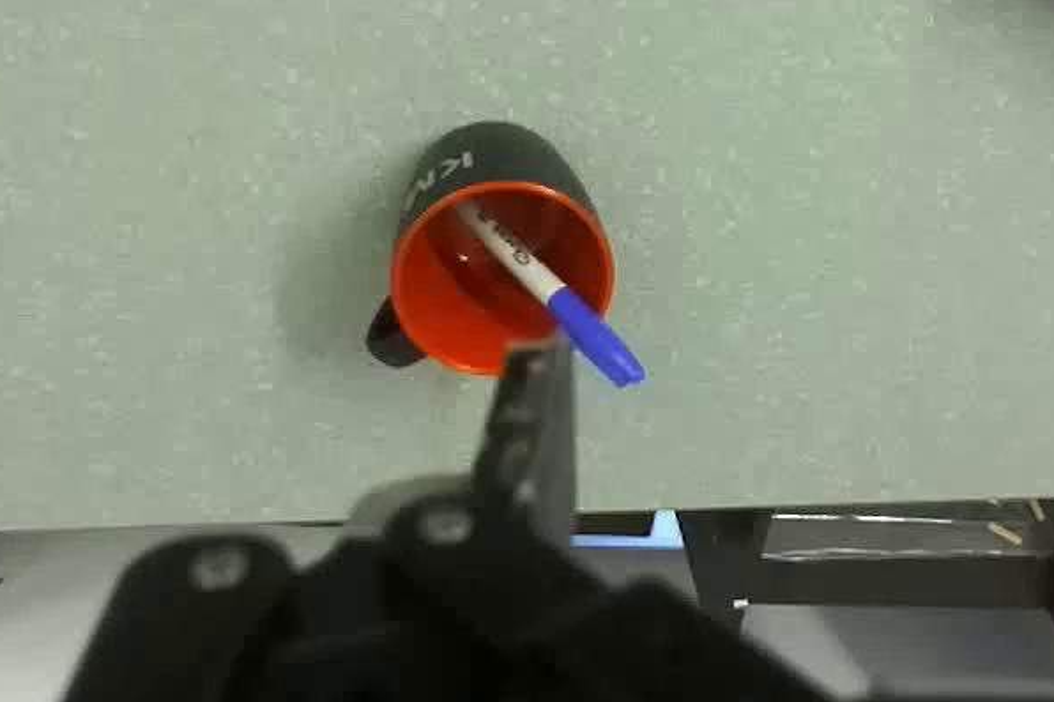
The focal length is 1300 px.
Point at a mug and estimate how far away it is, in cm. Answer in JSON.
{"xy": [501, 152], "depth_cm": 52.6}
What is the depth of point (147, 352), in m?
0.601
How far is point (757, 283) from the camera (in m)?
0.637
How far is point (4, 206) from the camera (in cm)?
55.7
